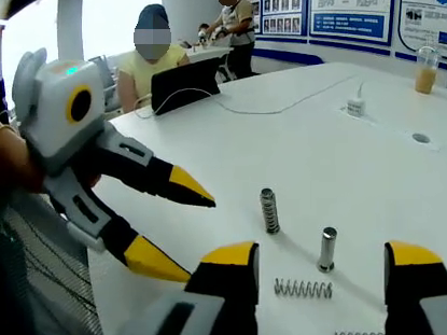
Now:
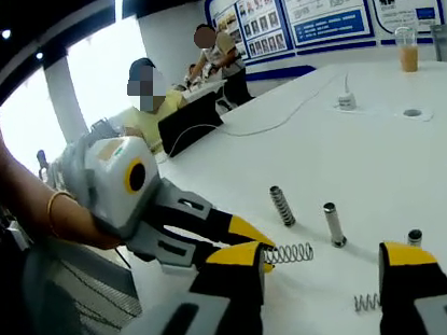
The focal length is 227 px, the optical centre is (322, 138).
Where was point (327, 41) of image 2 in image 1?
[342, 38]
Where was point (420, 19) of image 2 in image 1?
[440, 43]
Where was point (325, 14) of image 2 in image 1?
[349, 11]
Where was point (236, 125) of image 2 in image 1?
[233, 99]
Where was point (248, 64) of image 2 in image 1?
[258, 38]
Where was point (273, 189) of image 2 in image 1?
[265, 191]
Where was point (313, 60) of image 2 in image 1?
[323, 53]
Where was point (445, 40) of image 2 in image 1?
out of view
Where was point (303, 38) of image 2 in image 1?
[319, 28]
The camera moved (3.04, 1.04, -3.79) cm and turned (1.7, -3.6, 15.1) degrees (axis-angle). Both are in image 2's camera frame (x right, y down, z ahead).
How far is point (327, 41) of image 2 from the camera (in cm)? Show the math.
In image 1: (342, 38)
Lens distortion: too large to triangulate
Estimated depth ≈ 253.1 cm
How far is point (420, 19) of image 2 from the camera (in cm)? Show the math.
In image 1: (440, 43)
Lens distortion: too large to triangulate
Estimated depth ≈ 175.5 cm
